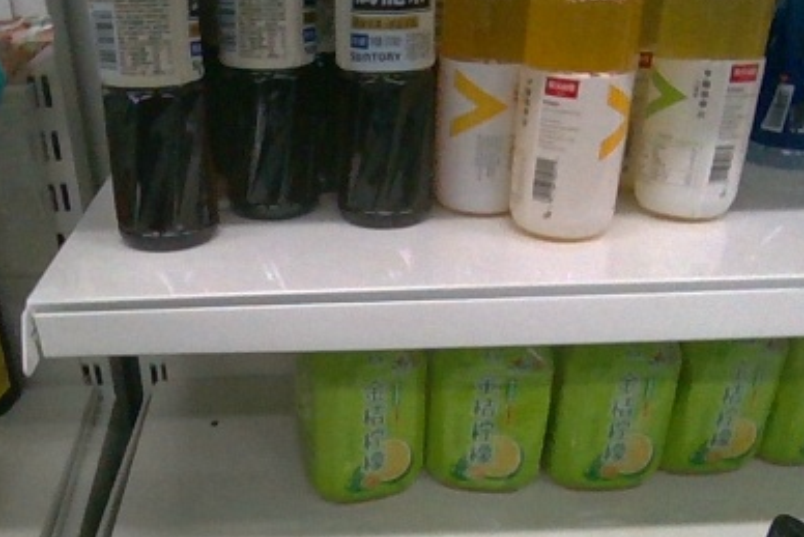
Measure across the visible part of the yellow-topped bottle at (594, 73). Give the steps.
True span: about 6.2 cm
Edge pixels: (524, 64), (633, 78)
Span in pixels = sqrt((633 - 524)^2 + (78 - 64)^2) = 110 px
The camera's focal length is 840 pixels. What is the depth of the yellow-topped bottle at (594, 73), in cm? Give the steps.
Depth = focal length * true span / span in pixels = 840 * 6.2 / 110 = 47.3 cm
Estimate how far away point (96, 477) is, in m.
0.77
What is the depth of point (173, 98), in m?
0.48
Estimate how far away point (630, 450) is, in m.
0.70
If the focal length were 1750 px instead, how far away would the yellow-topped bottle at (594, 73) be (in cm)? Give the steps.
Depth = focal length * true span / span in pixels = 1750 * 6.2 / 110 = 98.6 cm
